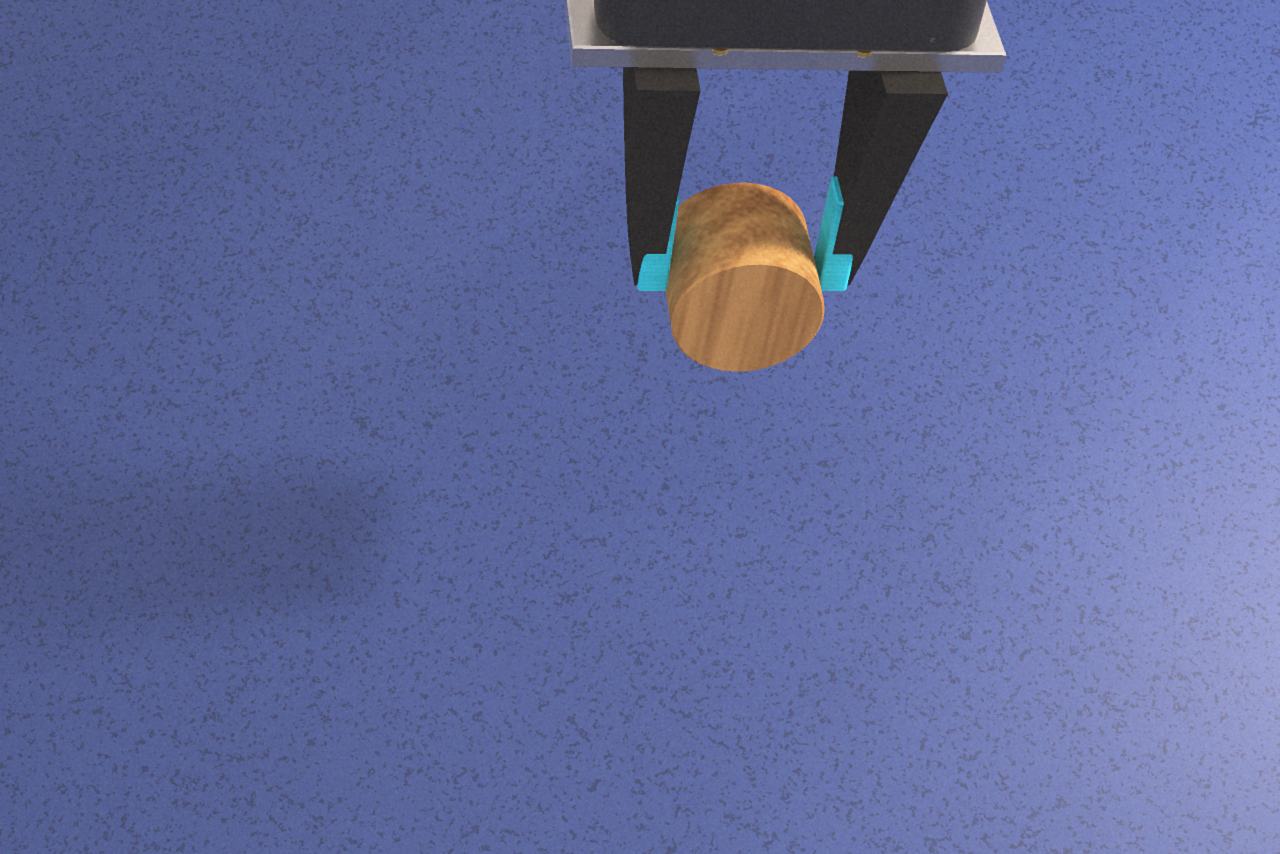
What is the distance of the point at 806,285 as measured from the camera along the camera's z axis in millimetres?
500

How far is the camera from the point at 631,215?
487 millimetres

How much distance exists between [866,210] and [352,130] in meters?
0.244

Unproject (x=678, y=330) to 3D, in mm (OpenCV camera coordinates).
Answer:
(10, -25, 508)

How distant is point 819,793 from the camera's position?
0.559 metres

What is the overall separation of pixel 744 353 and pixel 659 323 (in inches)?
4.84

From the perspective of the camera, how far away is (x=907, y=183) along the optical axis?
0.667 meters

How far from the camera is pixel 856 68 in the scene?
1.494ft

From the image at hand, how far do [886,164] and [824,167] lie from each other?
0.639 ft

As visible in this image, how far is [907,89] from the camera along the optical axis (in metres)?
0.453

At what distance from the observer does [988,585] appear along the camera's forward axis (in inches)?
23.34

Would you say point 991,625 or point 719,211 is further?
point 991,625

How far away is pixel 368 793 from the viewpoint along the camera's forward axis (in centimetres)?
55.7

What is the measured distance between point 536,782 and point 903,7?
24.7 centimetres

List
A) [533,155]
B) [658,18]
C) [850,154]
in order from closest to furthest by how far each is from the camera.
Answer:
[658,18] → [850,154] → [533,155]

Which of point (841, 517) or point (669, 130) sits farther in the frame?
point (841, 517)

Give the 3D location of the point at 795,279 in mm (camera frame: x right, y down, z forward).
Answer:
(40, -38, 498)
